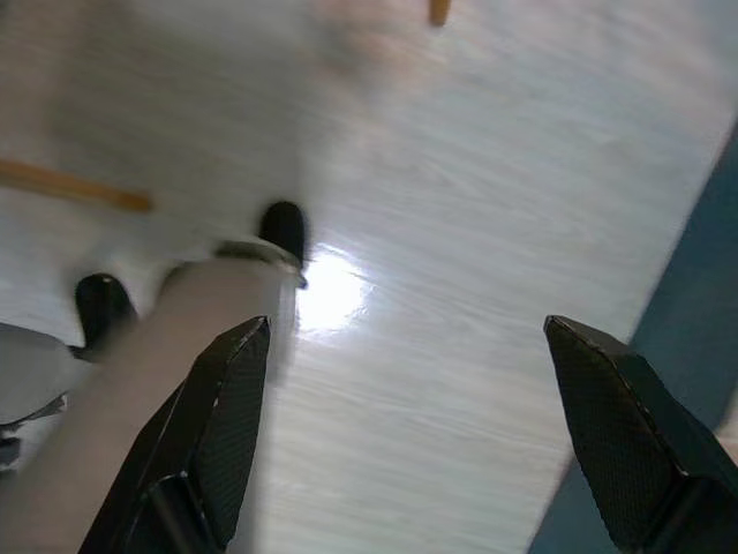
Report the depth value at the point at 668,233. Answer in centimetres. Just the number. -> 68.2
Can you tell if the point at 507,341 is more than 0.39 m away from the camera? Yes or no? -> Yes.
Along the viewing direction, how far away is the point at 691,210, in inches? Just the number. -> 26.7
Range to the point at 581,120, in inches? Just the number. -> 25.7
